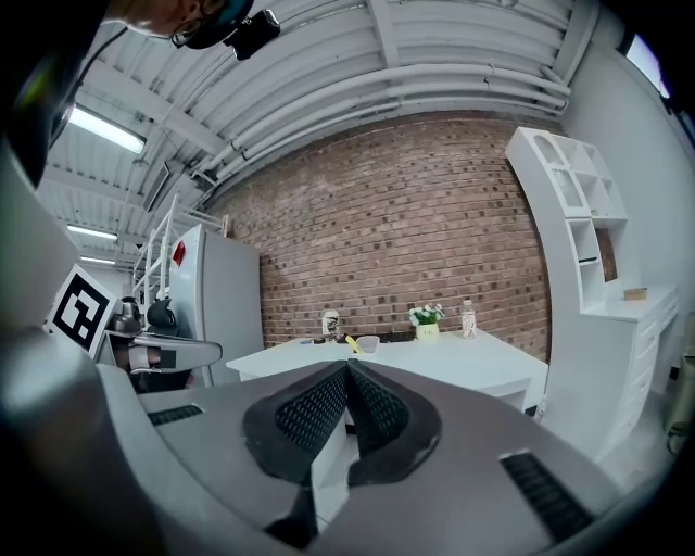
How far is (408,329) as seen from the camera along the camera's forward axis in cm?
92.9

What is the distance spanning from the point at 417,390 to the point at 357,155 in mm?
1496

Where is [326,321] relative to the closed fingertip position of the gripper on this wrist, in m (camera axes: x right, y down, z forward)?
(-0.124, 0.205, 0.841)

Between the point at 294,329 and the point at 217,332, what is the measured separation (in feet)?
1.74

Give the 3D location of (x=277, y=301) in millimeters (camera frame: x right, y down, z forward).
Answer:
(-564, 182, 1239)

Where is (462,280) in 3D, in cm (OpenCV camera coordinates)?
(67.1, 1.3, 85.6)

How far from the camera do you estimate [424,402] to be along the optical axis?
55 millimetres

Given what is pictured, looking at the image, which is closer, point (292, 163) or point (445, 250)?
point (445, 250)

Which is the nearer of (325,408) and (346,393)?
(325,408)

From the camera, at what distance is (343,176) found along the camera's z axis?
1.16 metres

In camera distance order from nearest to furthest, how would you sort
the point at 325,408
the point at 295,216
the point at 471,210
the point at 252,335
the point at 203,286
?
the point at 325,408 → the point at 203,286 → the point at 471,210 → the point at 252,335 → the point at 295,216

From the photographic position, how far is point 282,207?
131.5 cm

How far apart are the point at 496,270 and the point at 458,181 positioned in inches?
24.95

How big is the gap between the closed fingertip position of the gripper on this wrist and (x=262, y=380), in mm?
51

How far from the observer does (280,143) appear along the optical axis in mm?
1205

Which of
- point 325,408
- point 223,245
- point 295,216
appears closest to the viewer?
point 325,408

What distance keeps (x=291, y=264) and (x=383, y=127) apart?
1404mm

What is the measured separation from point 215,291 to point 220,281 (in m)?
0.08

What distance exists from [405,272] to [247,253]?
1.15 meters

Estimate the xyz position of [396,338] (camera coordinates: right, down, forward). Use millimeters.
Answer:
(254, 314, 814)

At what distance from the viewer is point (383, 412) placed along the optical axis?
65 millimetres

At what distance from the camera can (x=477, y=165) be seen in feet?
2.79

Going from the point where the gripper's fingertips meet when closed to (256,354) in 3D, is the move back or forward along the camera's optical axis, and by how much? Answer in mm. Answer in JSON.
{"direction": "forward", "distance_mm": 669}

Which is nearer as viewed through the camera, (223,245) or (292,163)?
(223,245)

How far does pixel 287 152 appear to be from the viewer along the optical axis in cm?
139.7

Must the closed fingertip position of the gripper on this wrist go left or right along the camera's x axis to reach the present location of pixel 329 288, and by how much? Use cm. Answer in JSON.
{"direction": "left", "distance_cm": 12.1}

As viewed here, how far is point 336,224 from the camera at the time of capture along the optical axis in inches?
44.84
